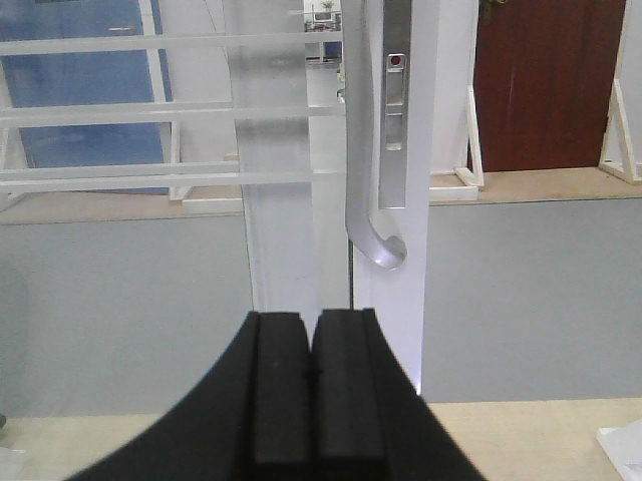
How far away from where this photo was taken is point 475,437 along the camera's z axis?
3.971ft

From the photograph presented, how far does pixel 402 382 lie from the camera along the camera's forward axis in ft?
0.291

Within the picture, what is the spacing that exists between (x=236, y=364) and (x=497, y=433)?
1.318 meters

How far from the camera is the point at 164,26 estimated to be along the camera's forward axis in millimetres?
454

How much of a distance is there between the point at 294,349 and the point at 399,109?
1.275 ft

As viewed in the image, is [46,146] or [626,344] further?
[626,344]

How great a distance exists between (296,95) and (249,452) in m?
0.416

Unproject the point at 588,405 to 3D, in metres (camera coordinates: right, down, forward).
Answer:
(0.718, 0.478, 1.290)

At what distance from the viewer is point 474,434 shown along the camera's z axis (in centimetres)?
121.8

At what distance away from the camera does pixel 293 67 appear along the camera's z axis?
1.487ft

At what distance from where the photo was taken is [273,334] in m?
0.100

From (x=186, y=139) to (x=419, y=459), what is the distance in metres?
0.460

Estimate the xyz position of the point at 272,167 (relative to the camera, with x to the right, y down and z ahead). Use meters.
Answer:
(-0.035, -0.050, 0.487)

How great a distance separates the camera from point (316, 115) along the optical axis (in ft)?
1.543

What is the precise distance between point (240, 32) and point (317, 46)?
0.070 m

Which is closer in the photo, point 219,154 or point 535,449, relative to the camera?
point 219,154

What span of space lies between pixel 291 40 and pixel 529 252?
2003mm

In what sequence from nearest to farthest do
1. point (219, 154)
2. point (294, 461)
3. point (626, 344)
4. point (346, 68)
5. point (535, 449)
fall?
point (294, 461), point (346, 68), point (219, 154), point (535, 449), point (626, 344)

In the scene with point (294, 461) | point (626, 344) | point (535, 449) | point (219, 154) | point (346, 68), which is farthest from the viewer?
point (626, 344)

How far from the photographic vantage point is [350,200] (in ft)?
1.421

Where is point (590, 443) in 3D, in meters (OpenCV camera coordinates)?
(0.661, 0.527, 1.178)

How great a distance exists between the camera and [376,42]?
43.6cm

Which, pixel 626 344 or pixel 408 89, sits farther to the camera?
pixel 626 344
